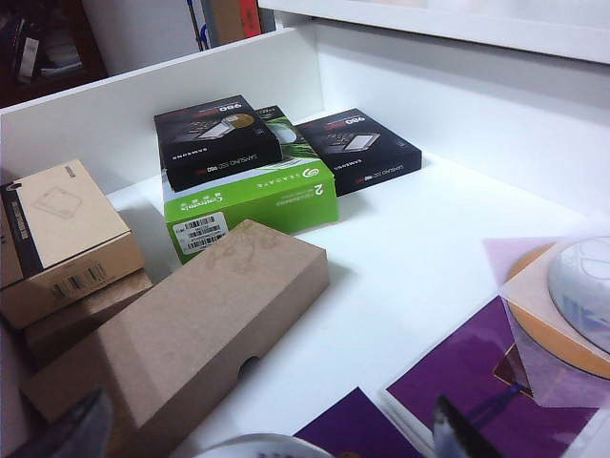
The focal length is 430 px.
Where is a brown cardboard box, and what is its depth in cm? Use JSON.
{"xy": [182, 343], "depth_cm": 25.5}
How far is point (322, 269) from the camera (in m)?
0.31
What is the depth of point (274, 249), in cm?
31.6
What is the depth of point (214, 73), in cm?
48.6
